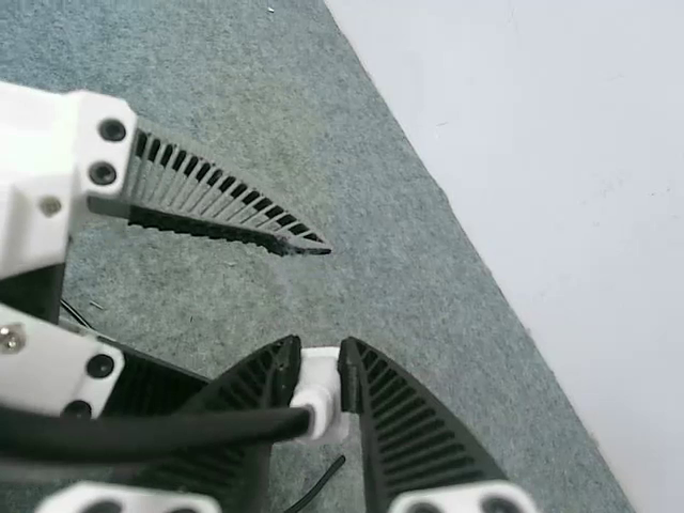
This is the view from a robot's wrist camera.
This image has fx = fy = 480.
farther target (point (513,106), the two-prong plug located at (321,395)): point (513,106)
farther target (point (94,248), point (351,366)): point (94,248)
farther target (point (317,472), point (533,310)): point (533,310)
